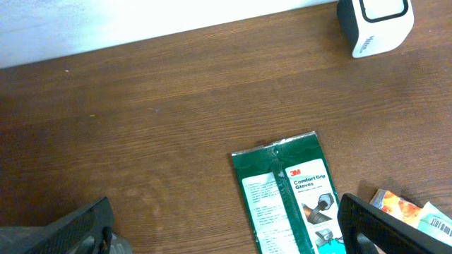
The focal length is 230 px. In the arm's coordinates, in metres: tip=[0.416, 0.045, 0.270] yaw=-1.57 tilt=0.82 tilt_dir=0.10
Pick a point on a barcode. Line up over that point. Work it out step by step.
Barcode: pixel (436, 223)
Spot straight below the gripper: (245, 211)
Gap right in the image ~ 0.256 m
Gap up in the image ~ -0.015 m
Image right, in the arm's axes = (cos(yaw), sin(yaw)) = (cos(-1.57), sin(-1.57)) = (0.001, -1.000)
Image up, in the arm's axes = (-sin(yaw), cos(yaw)) = (1.000, 0.001)
Move = gap right * image right + gap up * image up = 0.256 * (0.001, -1.000) + (-0.015) * (1.000, 0.001) = (-0.015, -0.256) m
Target = tip + move = (0.416, 0.045) + (-0.015, -0.256) = (0.401, -0.211) m
Distance to move = sqrt((-0.015)**2 + (-0.256)**2) = 0.256 m
Lined up already (within 0.02 m)? 0.256 >= 0.02, so no
